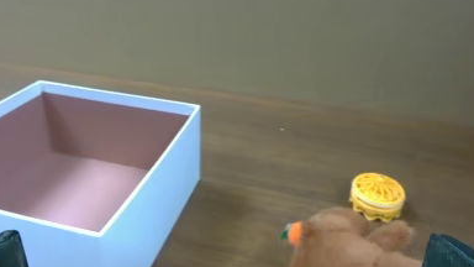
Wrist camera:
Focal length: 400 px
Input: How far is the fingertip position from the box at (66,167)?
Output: 40.1 cm.
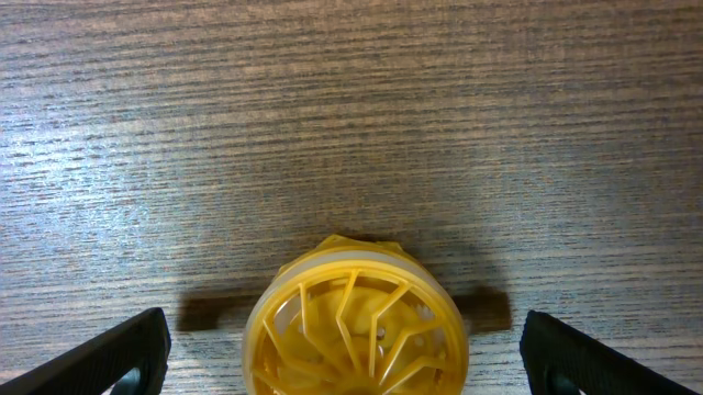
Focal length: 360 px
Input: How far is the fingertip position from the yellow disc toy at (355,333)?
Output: 1.5 cm.
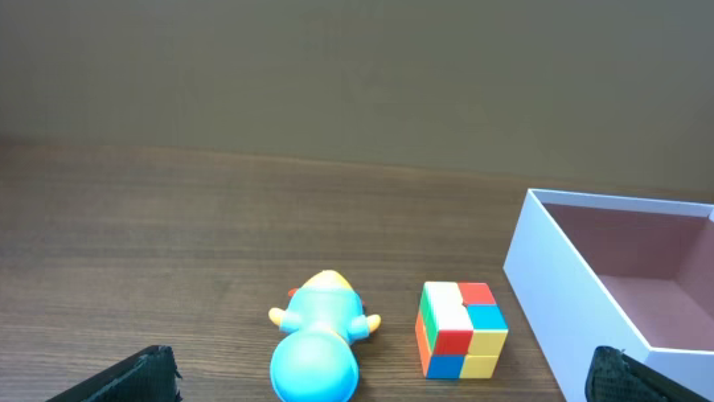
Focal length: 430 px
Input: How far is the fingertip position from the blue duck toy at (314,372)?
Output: 16.7 cm.
